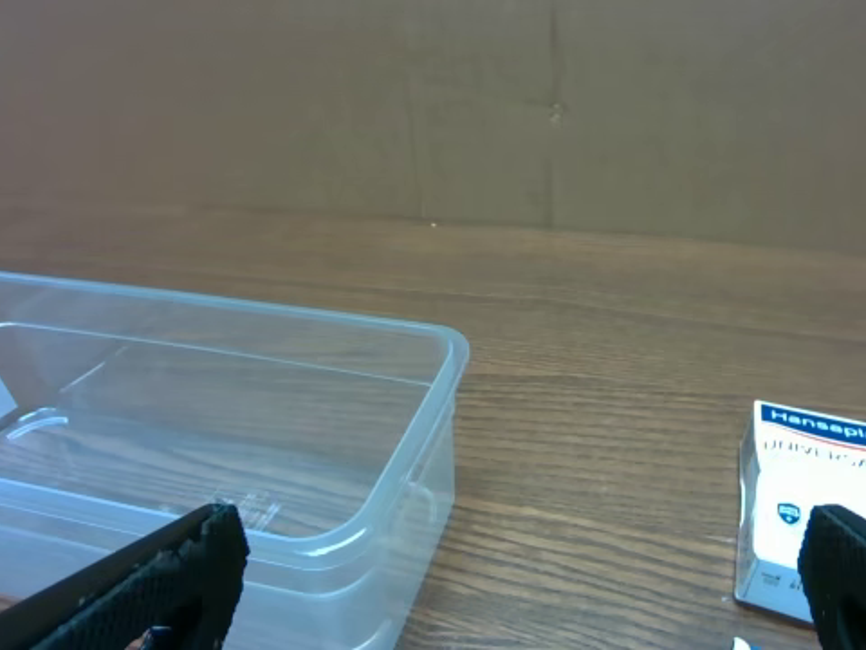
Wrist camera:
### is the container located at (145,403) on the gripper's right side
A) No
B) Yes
A)

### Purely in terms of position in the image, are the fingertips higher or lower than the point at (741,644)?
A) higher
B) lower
A)

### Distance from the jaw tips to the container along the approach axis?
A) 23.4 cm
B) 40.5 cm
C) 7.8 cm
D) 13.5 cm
A)

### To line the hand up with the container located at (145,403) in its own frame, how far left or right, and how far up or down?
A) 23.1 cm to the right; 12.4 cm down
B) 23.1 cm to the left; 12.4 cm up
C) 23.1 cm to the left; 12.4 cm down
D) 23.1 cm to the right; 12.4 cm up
C)

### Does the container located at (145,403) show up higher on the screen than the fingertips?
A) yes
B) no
A)

